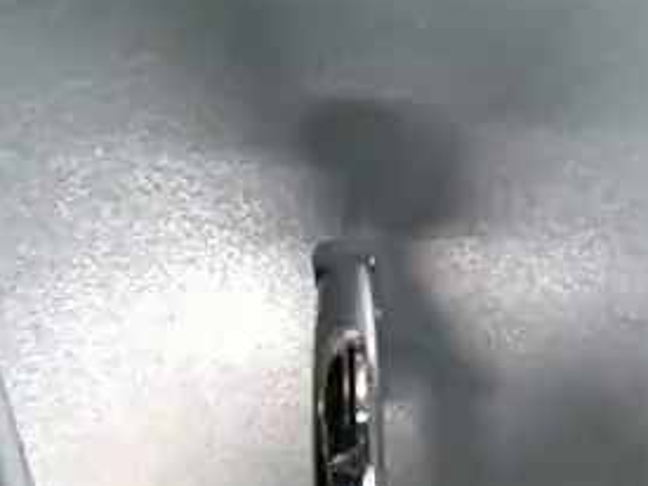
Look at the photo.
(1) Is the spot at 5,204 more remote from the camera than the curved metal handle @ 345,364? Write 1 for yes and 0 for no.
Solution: 1
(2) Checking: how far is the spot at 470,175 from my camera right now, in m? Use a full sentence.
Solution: From the viewpoint of this photo, the spot at 470,175 is 0.161 m away.
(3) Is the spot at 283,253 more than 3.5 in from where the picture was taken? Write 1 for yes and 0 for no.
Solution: 1
